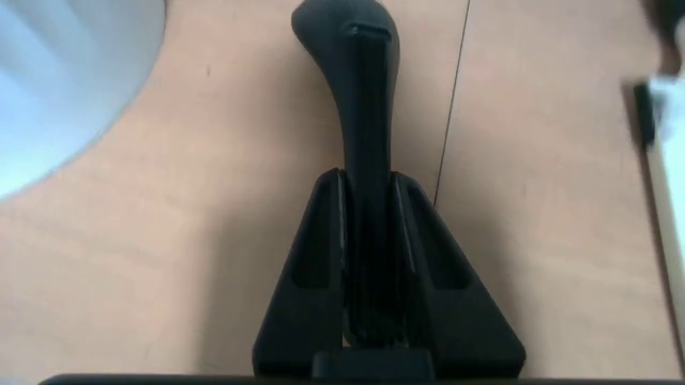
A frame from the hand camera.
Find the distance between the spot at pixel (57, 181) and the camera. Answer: It's about 14.6 cm away.
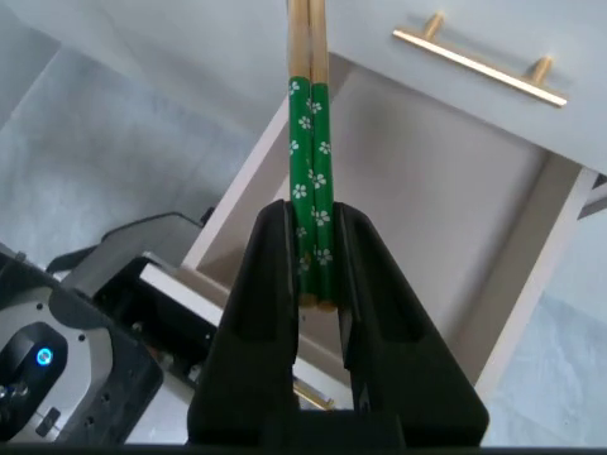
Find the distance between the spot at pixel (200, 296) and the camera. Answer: It's about 43.7 cm away.
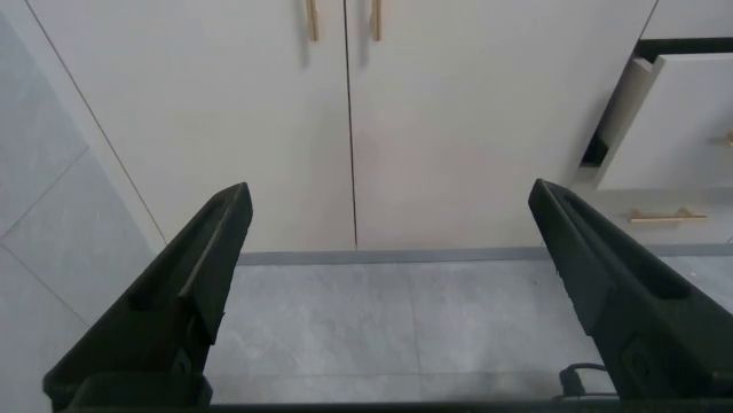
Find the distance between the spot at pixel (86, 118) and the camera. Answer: It's about 56.5 cm away.
